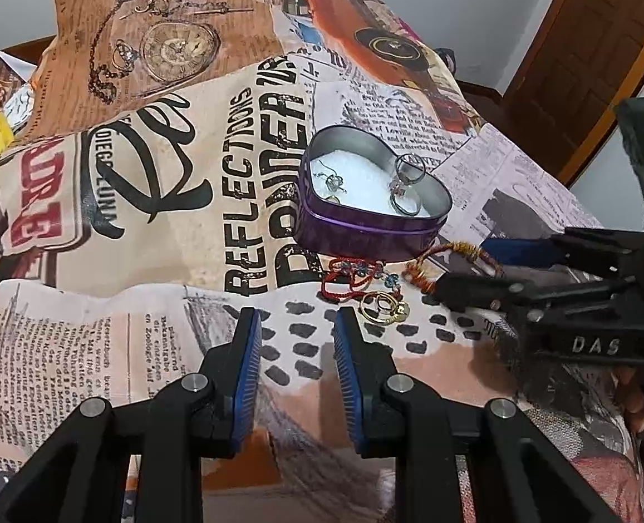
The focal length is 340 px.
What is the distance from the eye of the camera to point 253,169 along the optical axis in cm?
23.2

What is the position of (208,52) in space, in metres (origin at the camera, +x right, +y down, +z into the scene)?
(-0.167, -0.311, 0.421)

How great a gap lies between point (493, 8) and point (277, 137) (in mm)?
1968

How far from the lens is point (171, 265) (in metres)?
0.175

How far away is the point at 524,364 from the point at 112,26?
61.8 centimetres

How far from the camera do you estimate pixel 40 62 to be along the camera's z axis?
0.369 m

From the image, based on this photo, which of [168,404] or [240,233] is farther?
[240,233]

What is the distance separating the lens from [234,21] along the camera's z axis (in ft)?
1.401

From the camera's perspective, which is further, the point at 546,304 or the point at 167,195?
the point at 167,195

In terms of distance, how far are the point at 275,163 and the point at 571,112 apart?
197.7 centimetres

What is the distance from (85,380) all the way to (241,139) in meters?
0.189

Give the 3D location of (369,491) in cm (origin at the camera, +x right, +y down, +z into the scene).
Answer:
(1.9, 8.5, 10.4)

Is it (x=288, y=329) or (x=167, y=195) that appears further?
(x=167, y=195)

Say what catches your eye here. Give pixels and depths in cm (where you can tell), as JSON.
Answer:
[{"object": "heart-shaped tin", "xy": [370, 207]}, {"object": "bed", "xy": [165, 185], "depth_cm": 22.1}]

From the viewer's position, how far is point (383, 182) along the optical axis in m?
0.222

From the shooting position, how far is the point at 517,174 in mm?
305

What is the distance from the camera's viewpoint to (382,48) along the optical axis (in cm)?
58.2

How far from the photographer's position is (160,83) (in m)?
0.399
